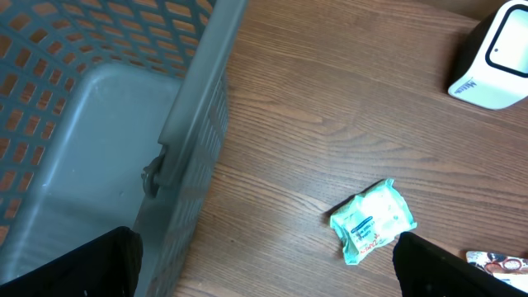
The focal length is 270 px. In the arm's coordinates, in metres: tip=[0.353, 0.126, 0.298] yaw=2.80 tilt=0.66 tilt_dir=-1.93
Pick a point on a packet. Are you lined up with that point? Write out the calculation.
Packet: at (373, 218)
Going straight down, the gripper lands at: (261, 214)
Gap right in the picture ≈ 0.153 m
Gap up in the picture ≈ -0.004 m
Picture right, in the arm's axes = (cos(yaw), sin(yaw)) = (cos(2.80), sin(2.80)) = (-0.942, 0.335)
Picture up, in the arm's axes = (-sin(yaw), cos(yaw)) = (-0.335, -0.942)
Move = gap right · picture right + gap up · picture up = 0.153 · (-0.942, 0.335) + (-0.004) · (-0.335, -0.942) = (-0.143, 0.055) m
Target = tip + move = (0.353, 0.126) + (-0.143, 0.055) = (0.210, 0.181) m
Length of the move = √((-0.143)² + 0.055²) = 0.153 m
Lined up (within 0.02 m)? 0.153 ≥ 0.02, so no
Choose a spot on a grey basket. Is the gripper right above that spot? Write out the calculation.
Grey basket: at (103, 57)
Going straight down, the gripper lands at: (261, 214)
Gap right in the picture ≈ -0.231 m
Gap up in the picture ≈ 0.221 m
Picture right, in the arm's axes = (cos(yaw), sin(yaw)) = (cos(2.80), sin(2.80)) = (-0.942, 0.335)
Picture up, in the arm's axes = (-sin(yaw), cos(yaw)) = (-0.335, -0.942)
Move = gap right · picture right + gap up · picture up = -0.231 · (-0.942, 0.335) + 0.221 · (-0.335, -0.942) = (0.144, -0.286) m
Target = tip + move = (0.353, 0.126) + (0.144, -0.286) = (0.497, -0.160) m
Length of the move = √(0.144² + (-0.286)²) = 0.320 m
Lined up (within 0.02 m)? 0.320 ≥ 0.02, so no
